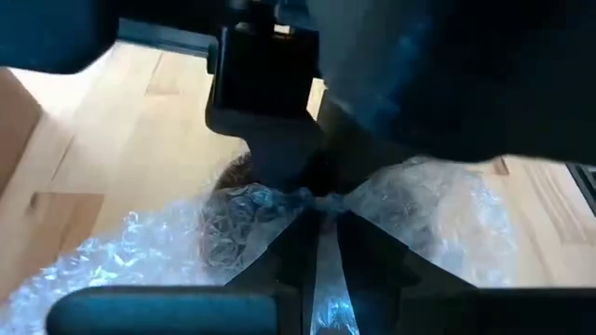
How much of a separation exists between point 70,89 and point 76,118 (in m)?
0.036

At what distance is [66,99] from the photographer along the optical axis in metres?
0.253

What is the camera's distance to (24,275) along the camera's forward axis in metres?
0.180

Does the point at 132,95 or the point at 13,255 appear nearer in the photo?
the point at 13,255

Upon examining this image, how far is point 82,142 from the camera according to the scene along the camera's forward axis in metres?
0.233

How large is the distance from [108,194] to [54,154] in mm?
59

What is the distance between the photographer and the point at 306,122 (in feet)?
0.271

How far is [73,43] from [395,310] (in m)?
0.080

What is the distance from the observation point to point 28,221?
0.197 metres

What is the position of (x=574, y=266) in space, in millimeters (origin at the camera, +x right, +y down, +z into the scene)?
(206, 72, 224)

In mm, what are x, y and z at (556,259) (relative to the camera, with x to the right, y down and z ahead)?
(194, 67, 226)

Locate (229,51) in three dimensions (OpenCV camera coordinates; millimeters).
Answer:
(-16, -28, 69)

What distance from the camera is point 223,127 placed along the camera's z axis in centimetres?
7.5

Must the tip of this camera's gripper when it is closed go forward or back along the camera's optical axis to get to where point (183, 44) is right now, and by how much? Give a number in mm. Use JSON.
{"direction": "back", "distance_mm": 32}

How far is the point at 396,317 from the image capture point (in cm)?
6.0

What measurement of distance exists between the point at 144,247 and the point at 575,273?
0.307 meters

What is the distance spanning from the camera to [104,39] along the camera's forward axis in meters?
0.055

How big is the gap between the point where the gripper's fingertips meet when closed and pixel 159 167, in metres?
0.169

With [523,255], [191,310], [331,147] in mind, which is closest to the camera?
[191,310]

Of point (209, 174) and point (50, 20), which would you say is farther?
point (209, 174)

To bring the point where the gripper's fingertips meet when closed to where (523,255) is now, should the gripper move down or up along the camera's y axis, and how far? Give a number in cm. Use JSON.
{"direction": "down", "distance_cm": 4.4}

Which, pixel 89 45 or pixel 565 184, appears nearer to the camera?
pixel 89 45

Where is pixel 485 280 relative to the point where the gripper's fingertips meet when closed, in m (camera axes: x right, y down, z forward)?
(0.116, 0.055, 0.093)

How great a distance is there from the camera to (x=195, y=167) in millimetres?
233

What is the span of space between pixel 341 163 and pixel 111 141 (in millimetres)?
211

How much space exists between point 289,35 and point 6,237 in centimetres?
23.2

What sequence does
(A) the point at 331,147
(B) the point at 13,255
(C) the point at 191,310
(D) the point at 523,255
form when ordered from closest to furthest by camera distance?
(C) the point at 191,310, (A) the point at 331,147, (B) the point at 13,255, (D) the point at 523,255
